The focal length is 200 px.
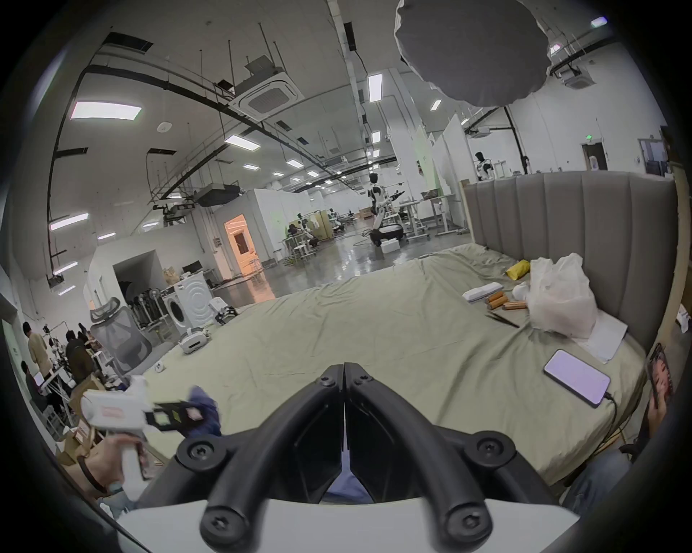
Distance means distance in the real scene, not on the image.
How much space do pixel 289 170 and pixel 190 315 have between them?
6.758m

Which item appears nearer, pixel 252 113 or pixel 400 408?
pixel 400 408

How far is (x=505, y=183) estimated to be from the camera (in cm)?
59.7

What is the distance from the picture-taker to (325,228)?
723.9cm

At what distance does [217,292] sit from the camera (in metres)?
5.940

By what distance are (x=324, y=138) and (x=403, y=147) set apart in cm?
356.3

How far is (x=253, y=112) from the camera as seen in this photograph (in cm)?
261.8

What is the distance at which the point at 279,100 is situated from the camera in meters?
2.592

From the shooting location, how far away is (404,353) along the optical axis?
0.492 metres

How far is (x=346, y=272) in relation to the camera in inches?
132.89

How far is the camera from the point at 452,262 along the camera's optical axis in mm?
917

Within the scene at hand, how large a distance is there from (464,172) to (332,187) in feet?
18.491

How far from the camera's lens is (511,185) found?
557mm

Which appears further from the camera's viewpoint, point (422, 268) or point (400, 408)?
point (422, 268)

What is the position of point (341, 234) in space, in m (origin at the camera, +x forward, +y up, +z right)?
(7.211, 1.501, -0.163)

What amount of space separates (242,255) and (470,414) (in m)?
8.108

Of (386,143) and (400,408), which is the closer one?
(400,408)

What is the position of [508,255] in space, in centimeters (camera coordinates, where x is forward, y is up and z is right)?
(72.5, 9.4, 72.3)

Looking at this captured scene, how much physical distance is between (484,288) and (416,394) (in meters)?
0.440

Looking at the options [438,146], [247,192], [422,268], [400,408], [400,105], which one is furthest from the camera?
[247,192]

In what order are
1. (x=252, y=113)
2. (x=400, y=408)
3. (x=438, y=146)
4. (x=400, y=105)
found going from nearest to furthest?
(x=400, y=408)
(x=252, y=113)
(x=438, y=146)
(x=400, y=105)

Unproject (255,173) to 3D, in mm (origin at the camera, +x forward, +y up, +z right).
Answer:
(7009, 4141, -3622)

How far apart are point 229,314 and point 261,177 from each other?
764.7 cm
